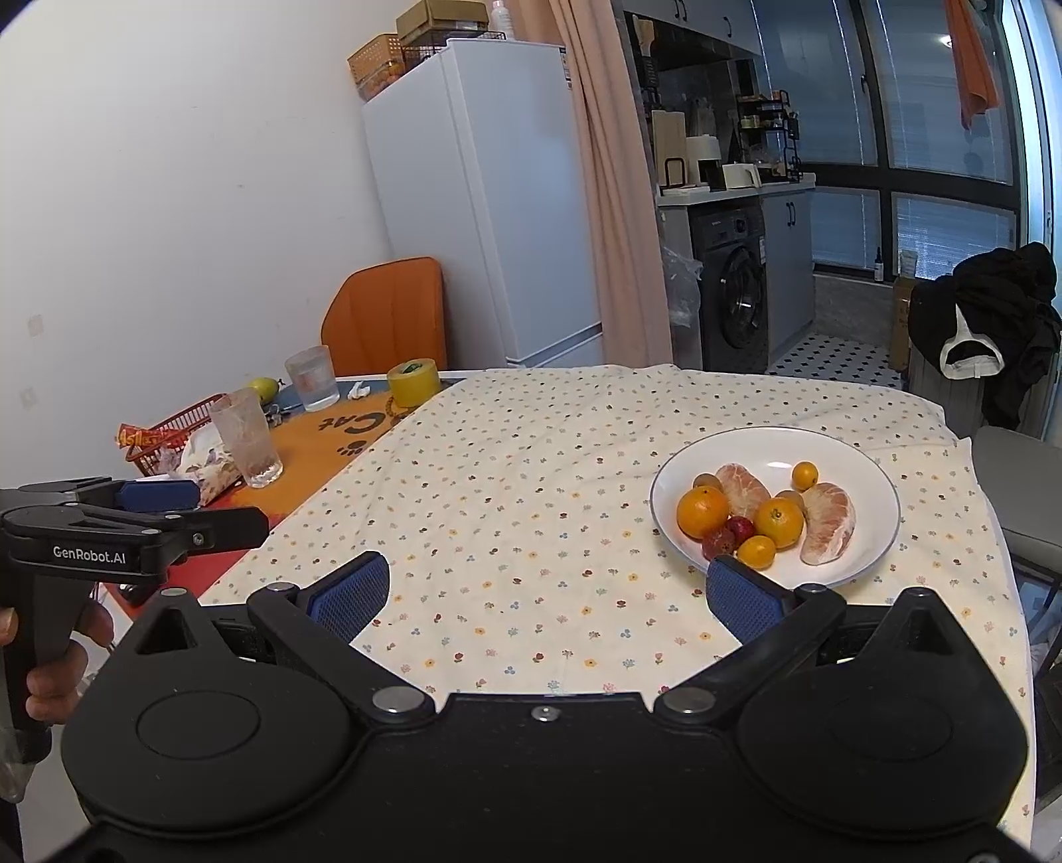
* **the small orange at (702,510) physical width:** 4.3 centimeters
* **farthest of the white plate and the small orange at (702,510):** The white plate
